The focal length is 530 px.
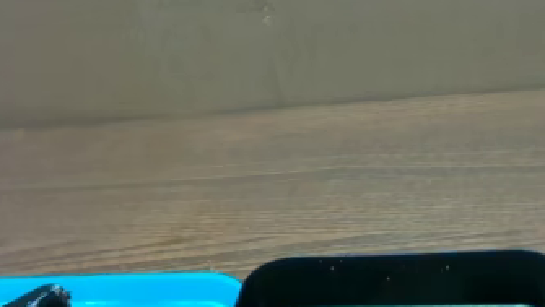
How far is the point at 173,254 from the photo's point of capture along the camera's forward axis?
44.3cm

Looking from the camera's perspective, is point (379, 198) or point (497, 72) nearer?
point (379, 198)

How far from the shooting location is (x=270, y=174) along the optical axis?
52.5cm

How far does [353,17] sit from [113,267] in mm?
357

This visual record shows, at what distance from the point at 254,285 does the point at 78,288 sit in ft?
0.502

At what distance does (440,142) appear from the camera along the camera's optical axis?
51.7 centimetres

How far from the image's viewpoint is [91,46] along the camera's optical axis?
68.1 centimetres

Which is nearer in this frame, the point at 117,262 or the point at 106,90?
the point at 117,262

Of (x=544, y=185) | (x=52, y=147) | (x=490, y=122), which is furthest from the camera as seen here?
(x=52, y=147)

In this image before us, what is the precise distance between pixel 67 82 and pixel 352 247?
486mm

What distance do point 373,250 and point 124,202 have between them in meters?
0.262

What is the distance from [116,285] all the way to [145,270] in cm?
3.2

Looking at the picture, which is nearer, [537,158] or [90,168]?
[537,158]

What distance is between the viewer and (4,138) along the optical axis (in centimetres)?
75.5

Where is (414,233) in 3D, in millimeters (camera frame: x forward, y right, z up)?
(401, 109, -61)

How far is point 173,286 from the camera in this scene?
388 mm

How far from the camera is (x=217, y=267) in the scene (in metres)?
0.416

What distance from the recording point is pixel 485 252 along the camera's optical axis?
307mm

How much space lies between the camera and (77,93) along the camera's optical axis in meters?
0.725

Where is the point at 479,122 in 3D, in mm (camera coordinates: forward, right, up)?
(535, 217, 32)

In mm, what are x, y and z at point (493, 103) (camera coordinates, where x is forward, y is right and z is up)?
(567, 248, 56)

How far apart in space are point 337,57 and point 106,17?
28.6 centimetres

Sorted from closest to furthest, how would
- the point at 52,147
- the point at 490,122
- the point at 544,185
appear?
the point at 544,185 → the point at 490,122 → the point at 52,147
